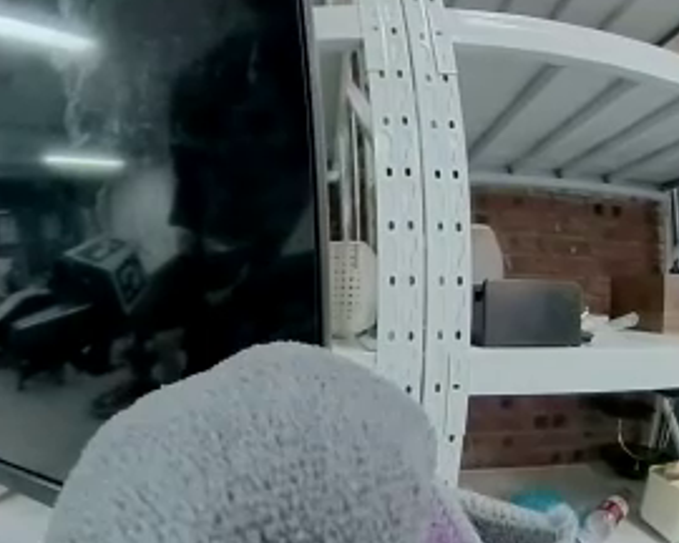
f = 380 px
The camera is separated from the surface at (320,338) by 9.3 centimeters.
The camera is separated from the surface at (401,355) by 42.1 centimeters.
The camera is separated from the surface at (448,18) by 45.5 centimeters.
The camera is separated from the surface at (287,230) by 9.3 centimeters.
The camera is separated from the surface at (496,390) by 41.9 centimeters.
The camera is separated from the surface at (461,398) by 42.0 centimeters.
